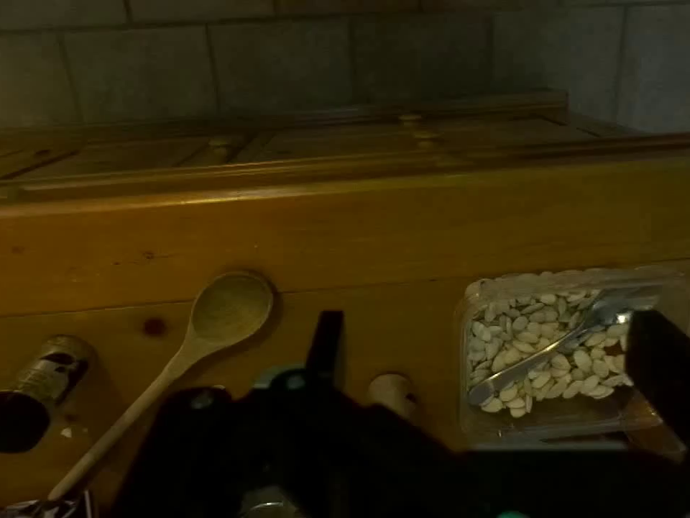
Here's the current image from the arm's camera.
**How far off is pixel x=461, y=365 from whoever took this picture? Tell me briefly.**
0.403 m from the camera.

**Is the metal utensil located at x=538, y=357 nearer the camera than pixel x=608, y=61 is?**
yes

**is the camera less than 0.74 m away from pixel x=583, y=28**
no

